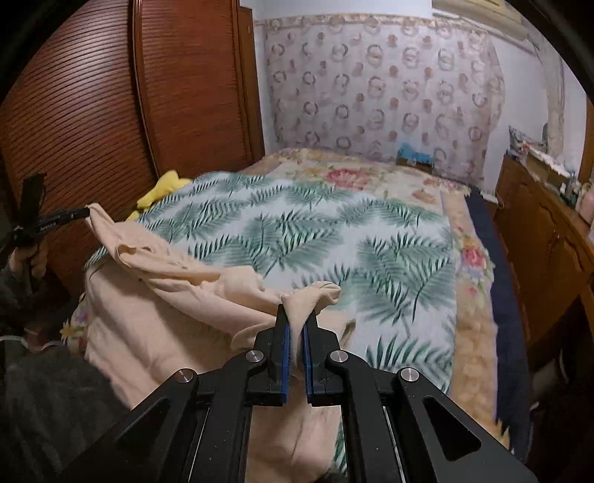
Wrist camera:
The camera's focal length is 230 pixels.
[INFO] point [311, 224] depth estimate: 39.8cm
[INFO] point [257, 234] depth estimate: 38.6cm
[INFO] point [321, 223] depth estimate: 39.9cm
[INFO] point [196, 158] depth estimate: 106.8cm
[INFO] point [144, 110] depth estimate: 69.5cm
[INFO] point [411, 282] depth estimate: 28.6cm
